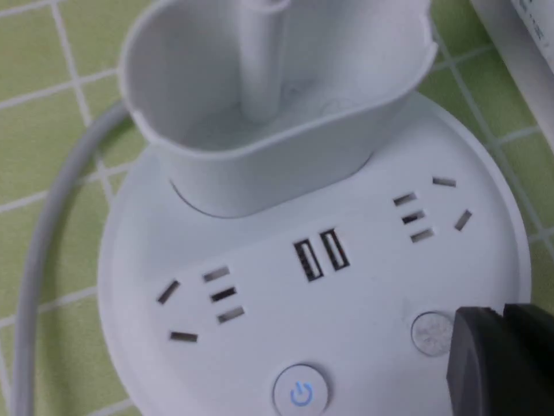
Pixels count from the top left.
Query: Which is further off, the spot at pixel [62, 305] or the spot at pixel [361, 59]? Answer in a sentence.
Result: The spot at pixel [62, 305] sits farther back.
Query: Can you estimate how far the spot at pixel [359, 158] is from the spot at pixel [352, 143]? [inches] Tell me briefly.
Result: Approximately 0.8 inches.
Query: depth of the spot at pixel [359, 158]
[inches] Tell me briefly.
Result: Estimated at 5.9 inches.
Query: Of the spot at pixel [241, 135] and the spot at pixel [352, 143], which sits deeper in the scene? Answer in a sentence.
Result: The farther one is the spot at pixel [241, 135].
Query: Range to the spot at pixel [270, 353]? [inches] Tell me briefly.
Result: About 5.8 inches.
